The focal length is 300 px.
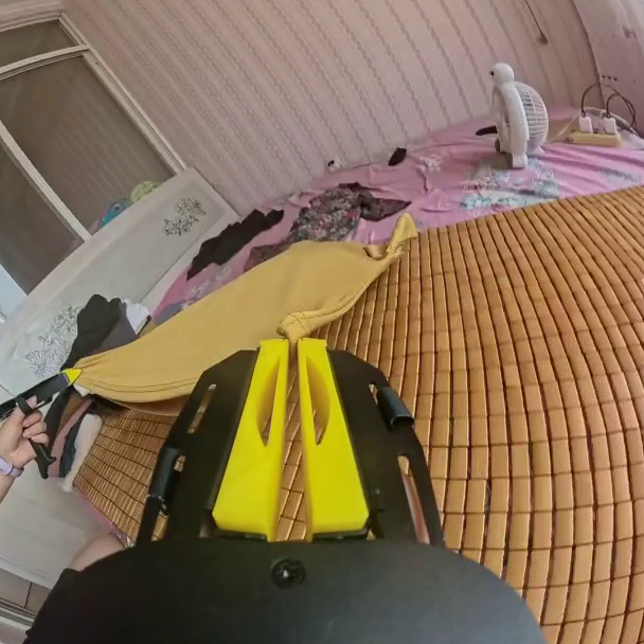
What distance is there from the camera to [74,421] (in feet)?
2.204

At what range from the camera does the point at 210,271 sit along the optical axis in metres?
1.317

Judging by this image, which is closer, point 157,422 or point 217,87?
point 157,422

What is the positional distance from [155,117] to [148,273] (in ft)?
3.691

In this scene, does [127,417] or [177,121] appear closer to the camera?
[127,417]

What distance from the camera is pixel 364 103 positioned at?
4.247 ft

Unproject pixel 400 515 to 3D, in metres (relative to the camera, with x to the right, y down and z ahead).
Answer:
(0.019, 0.042, 0.057)

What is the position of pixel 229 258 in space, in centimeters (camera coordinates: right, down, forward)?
(-41.7, -29.1, 130.0)

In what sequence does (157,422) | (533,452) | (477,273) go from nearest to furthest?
(533,452), (477,273), (157,422)

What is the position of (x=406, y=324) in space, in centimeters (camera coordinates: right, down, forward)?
(13.8, 0.4, 48.0)

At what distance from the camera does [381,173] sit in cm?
114.0

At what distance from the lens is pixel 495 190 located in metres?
0.657

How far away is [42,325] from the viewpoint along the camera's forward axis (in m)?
0.852

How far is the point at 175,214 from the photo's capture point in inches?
59.07

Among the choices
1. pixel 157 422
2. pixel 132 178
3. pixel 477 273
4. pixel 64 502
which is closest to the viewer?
pixel 477 273

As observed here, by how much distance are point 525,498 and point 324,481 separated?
0.286 m

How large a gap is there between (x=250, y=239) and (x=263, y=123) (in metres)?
0.752

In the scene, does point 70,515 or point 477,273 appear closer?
point 477,273

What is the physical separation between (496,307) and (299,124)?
1518 millimetres

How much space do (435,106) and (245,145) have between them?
3.536 ft

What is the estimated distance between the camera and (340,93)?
1.281 metres

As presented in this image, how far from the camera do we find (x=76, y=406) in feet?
2.216

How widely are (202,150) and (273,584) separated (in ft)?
6.811
